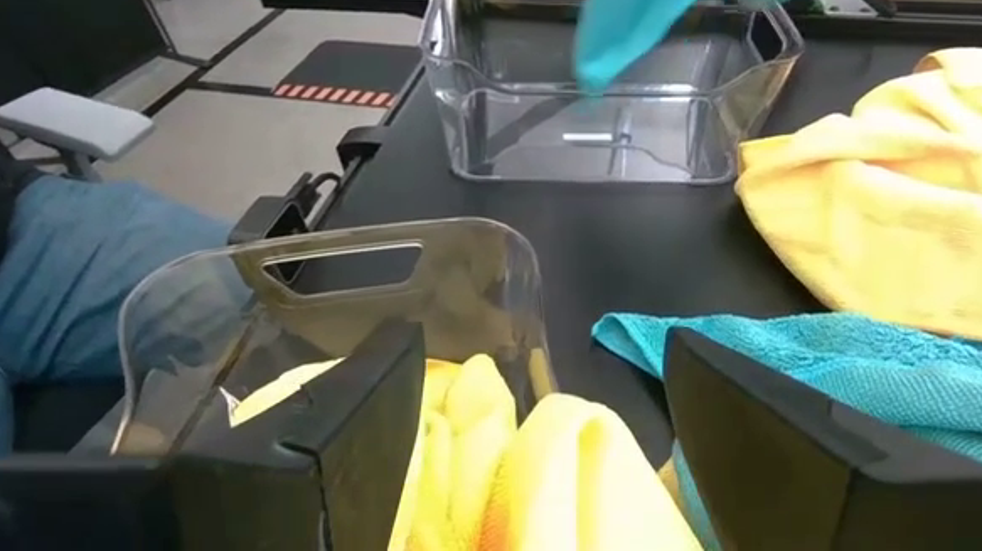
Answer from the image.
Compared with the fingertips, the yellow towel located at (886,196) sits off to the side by 20.4 cm to the right.
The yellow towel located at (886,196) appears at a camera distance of 29.9 cm.
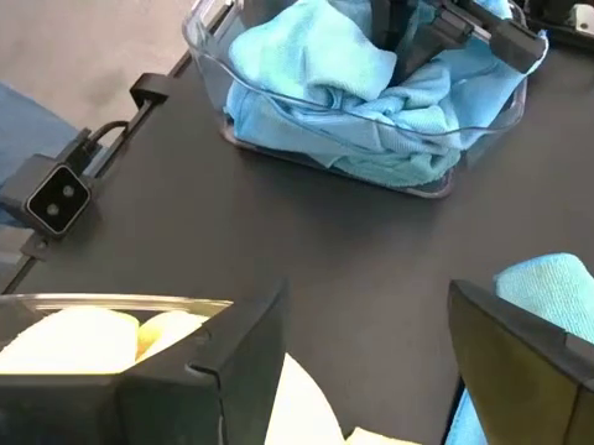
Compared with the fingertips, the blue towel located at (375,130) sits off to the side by 1.8 cm to the right.
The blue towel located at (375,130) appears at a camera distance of 28.7 cm.
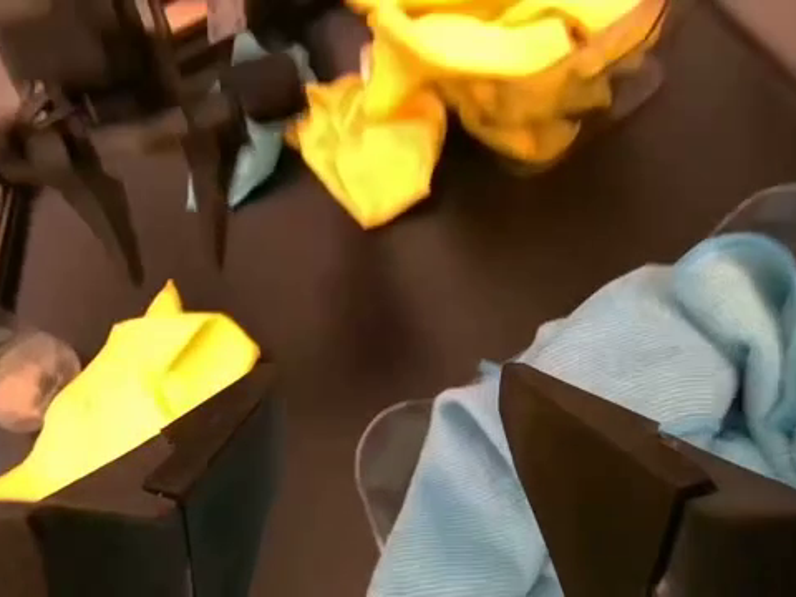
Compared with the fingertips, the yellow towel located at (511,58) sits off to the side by 9.2 cm to the right.
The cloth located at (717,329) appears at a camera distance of 19.1 cm.
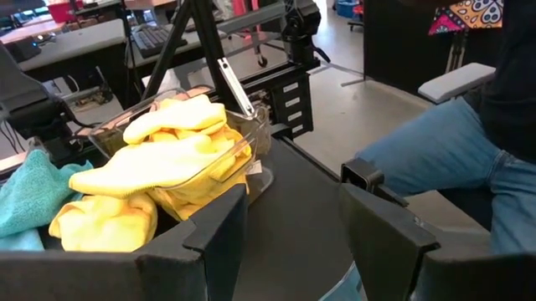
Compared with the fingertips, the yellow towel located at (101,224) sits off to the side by 23.4 cm to the left.
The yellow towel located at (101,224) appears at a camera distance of 35.6 cm.
